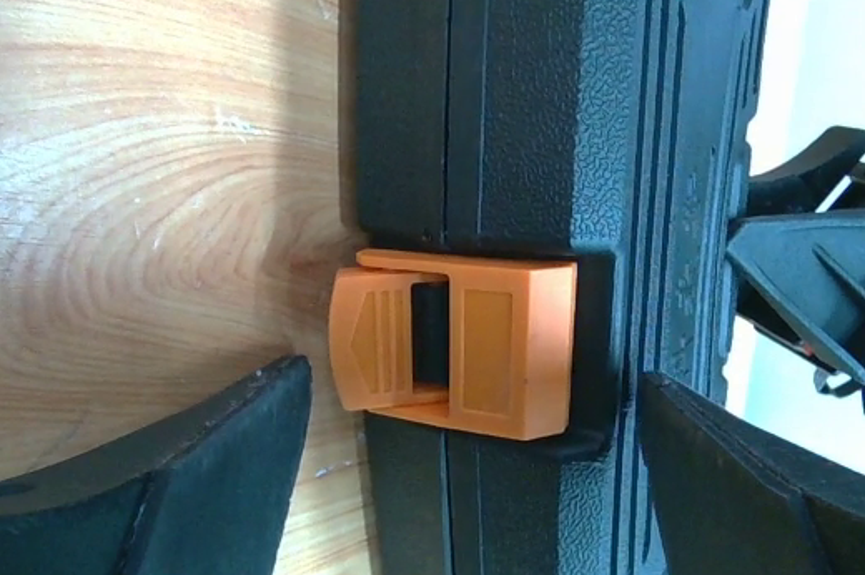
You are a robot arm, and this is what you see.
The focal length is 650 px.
the small orange latch - width = 2 in
distance camera to the small orange latch = 5 in
